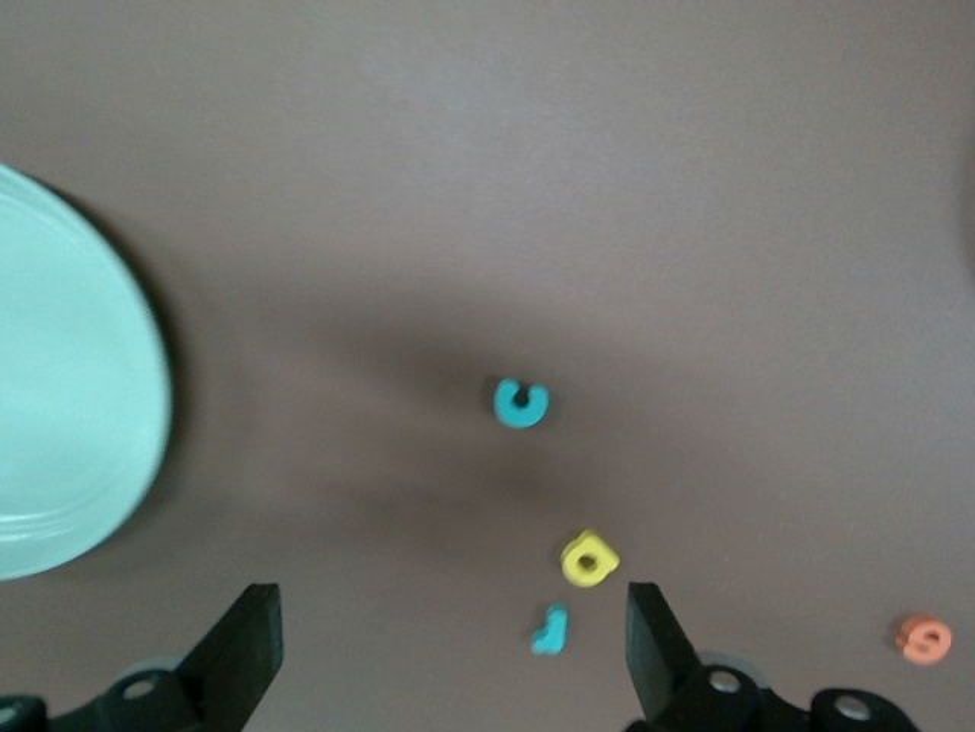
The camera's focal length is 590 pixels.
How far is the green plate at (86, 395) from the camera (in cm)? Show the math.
Physical size ≈ 15.2 cm
Opposite edges: (85, 221), (85, 551)
Size in pixels = 551 - 221 = 330 px
Depth = focal length * physical size / size in pixels = 590 * 15.2 / 330 = 27.2 cm
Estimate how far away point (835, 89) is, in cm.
25.9
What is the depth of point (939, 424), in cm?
29.9
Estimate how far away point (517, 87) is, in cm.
25.7
